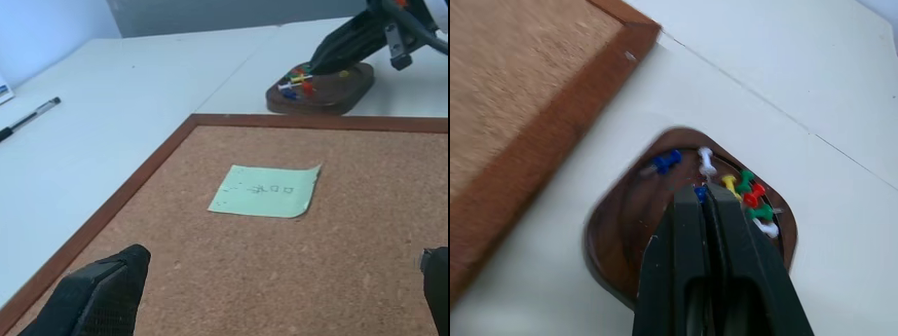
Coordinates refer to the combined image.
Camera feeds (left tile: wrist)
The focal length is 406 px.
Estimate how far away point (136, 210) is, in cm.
29.8
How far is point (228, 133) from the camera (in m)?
0.353
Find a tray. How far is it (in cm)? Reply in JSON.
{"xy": [332, 91], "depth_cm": 36.4}
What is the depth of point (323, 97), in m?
0.359
